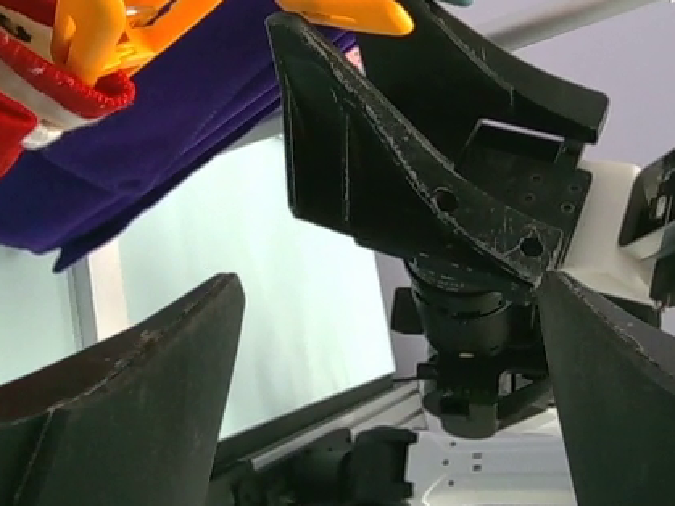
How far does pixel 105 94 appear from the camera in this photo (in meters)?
0.138

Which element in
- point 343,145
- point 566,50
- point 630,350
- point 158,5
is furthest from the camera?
point 566,50

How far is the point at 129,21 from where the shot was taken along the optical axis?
0.131 m

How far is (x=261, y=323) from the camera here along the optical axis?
703 mm

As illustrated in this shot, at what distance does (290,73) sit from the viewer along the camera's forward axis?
0.203 m

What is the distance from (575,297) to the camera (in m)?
0.122

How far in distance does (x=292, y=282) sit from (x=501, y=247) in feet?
1.868

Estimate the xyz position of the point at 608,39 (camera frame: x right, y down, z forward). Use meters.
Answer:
(0.352, -0.280, 0.780)

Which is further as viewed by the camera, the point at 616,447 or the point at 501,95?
the point at 501,95

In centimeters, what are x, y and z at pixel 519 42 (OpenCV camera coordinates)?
(10.0, -11.7, 33.5)

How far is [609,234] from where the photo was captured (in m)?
0.223

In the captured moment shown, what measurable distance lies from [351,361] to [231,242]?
10.63 inches

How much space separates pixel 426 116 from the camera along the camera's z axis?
24.4 centimetres

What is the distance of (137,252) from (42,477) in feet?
1.687

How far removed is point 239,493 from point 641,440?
1.881 feet

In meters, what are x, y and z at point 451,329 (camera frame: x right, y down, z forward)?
(0.052, 0.035, 0.290)

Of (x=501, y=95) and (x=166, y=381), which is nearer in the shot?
(x=166, y=381)

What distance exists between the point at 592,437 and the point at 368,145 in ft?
0.422

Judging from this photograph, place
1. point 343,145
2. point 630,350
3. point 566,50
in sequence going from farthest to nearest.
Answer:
point 566,50 > point 343,145 > point 630,350

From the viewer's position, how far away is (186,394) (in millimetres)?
114

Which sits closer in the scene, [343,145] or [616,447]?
[616,447]

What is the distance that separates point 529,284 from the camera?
209 millimetres

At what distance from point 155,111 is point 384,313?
690 mm
